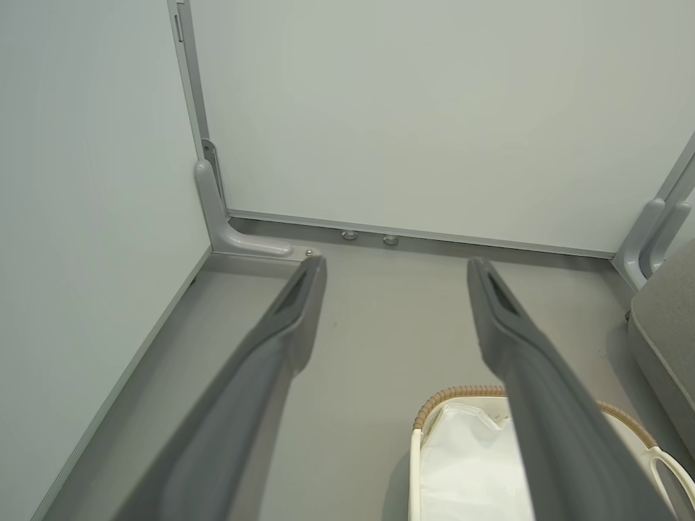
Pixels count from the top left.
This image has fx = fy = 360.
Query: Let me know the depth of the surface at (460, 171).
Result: From where the picture was taken, the surface at (460, 171) is about 706 mm away.
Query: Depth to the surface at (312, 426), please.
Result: From the viewpoint of this photo, the surface at (312, 426) is 546 mm away.
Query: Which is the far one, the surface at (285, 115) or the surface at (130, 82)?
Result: Between the surface at (130, 82) and the surface at (285, 115), the one that lies farther from the camera is the surface at (285, 115).
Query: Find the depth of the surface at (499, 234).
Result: Measured from the camera, the surface at (499, 234) is 793 mm away.
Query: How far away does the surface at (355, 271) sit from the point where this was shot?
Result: The estimated depth of the surface at (355, 271) from the camera is 809 mm.
